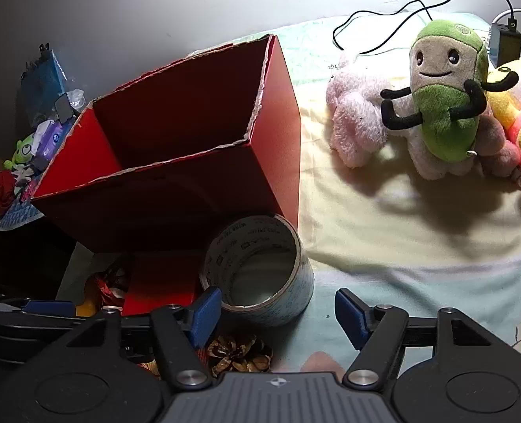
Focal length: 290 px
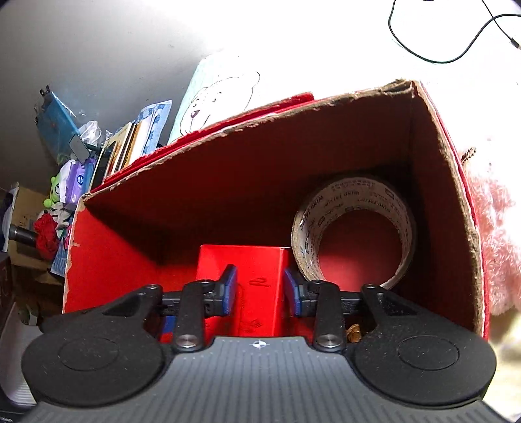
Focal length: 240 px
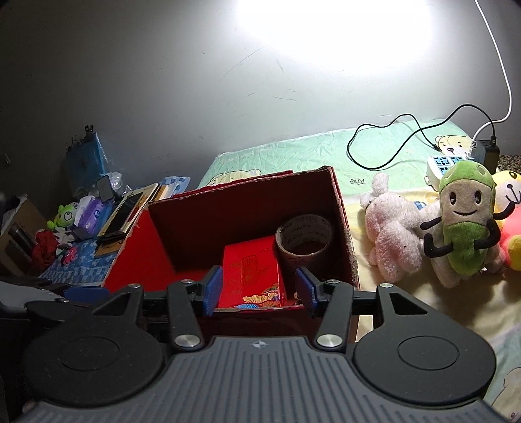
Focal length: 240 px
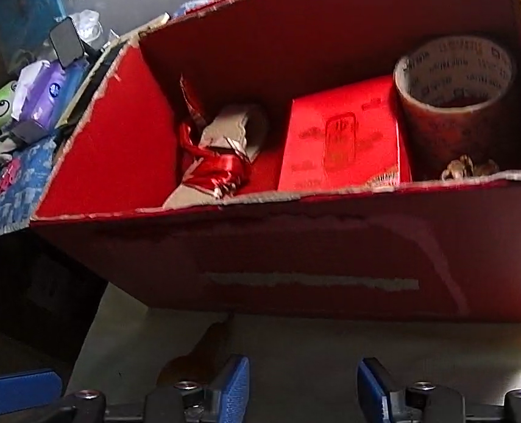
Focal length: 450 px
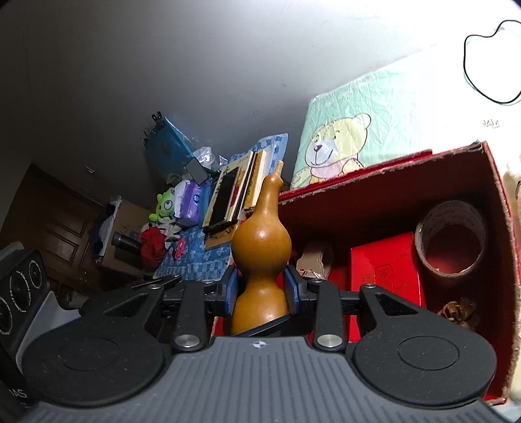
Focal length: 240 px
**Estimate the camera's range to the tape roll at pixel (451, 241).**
0.208 metres.

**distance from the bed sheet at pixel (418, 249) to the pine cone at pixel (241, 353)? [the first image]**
0.165 metres.

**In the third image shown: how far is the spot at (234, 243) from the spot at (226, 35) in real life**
0.493 metres.

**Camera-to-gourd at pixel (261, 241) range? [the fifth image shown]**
0.128 metres.

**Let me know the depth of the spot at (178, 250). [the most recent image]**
0.744 metres.

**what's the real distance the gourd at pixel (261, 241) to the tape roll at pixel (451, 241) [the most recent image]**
0.228 metres.

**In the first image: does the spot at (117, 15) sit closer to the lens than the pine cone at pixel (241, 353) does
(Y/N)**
N.

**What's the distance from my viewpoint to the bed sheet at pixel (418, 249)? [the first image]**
0.216 metres.

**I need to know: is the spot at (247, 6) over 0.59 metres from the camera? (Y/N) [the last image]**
N.

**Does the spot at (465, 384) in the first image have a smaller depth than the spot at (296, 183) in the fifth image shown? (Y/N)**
Y.

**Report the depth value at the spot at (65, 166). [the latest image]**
1.359 metres.

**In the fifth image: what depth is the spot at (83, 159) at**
1.191 metres.

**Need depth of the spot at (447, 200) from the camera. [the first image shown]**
0.229 metres.

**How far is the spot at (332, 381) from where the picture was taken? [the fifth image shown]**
0.041 metres.

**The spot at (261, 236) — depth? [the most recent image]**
0.130 metres.

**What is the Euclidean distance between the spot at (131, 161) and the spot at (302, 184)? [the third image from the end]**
0.691 metres.

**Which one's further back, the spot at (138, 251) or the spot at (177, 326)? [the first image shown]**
The spot at (138, 251).

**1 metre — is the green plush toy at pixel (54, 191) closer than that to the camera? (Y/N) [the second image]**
Y.

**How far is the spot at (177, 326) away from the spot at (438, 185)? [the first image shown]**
0.257 metres.

